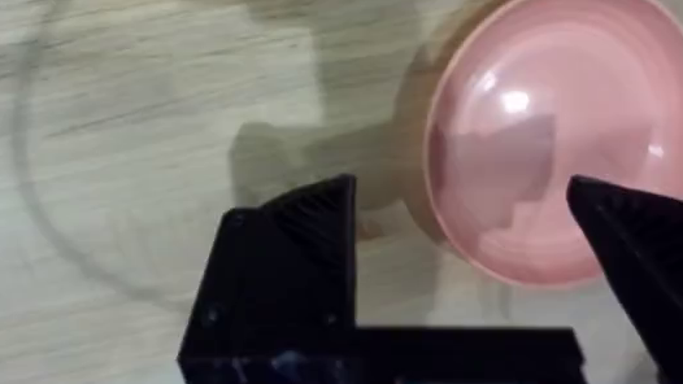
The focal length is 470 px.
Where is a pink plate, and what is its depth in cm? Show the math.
Pixel: (571, 97)
Opposite edges: (444, 232), (680, 26)
Apparent size = sqrt((680 - 444)^2 + (232 - 26)^2) = 313 px
Actual size: about 17.5 cm
Depth = focal length * actual size / apparent size = 470 * 17.5 / 313 = 26.3 cm
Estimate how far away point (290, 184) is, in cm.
26.7
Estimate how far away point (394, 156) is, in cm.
27.5
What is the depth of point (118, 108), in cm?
24.3
